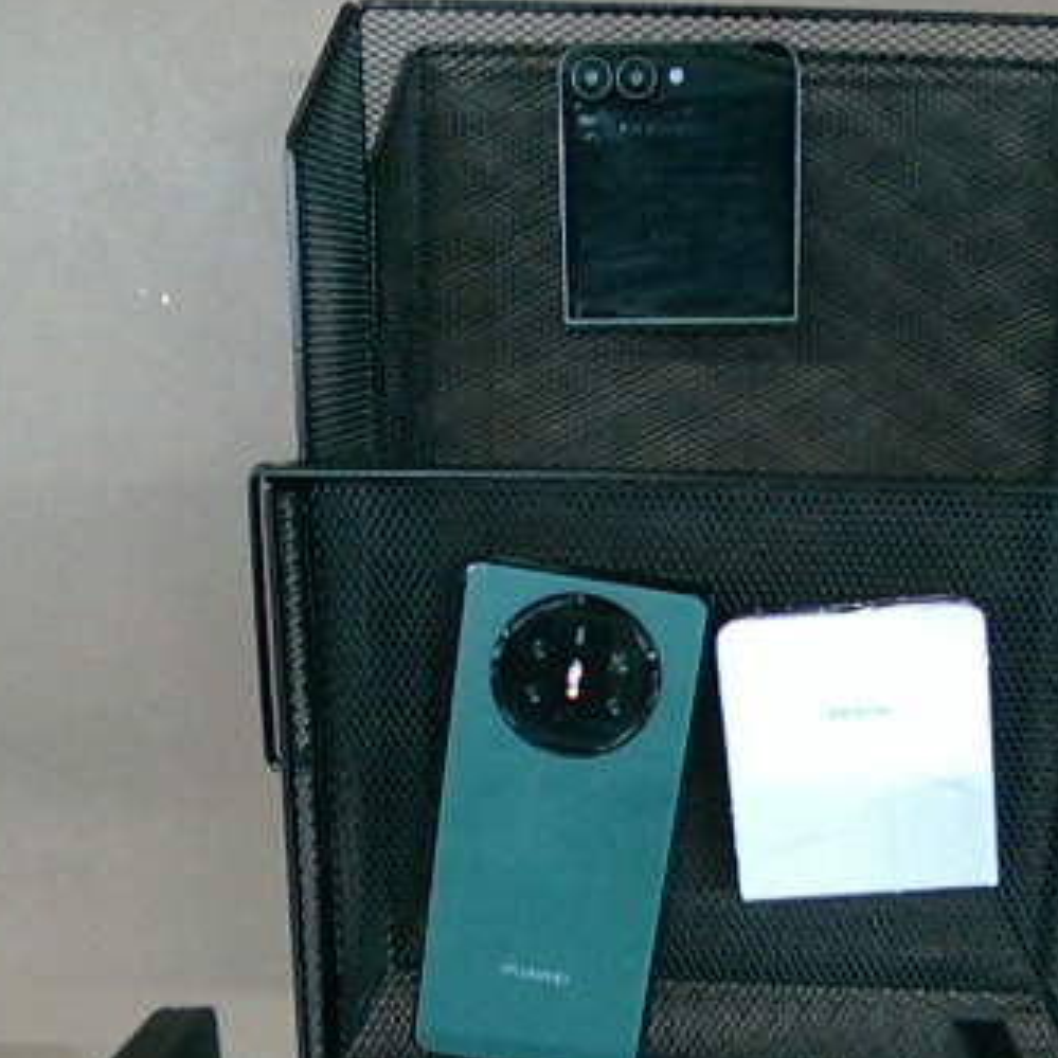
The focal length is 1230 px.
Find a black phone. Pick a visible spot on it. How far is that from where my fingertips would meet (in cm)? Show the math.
Where the fingertips would meet: at (594, 1046), depth ~ 16.4 cm
Black phone: at (678, 131), depth ~ 37.0 cm
Forward = object depth - fingertip depth = 37.0 - 16.4 = 20.6 cm
Right of the fingertips ~ 1.2 cm
Down from the fingertips ~ -20.1 cm
Distance = sqrt(forward**2 + right**2 + down**2) = sqrt(20.6**2 + 1.2**2 + (-20.1)**2) = 28.8 cm
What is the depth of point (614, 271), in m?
0.391
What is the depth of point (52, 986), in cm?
52.3
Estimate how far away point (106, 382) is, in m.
0.467
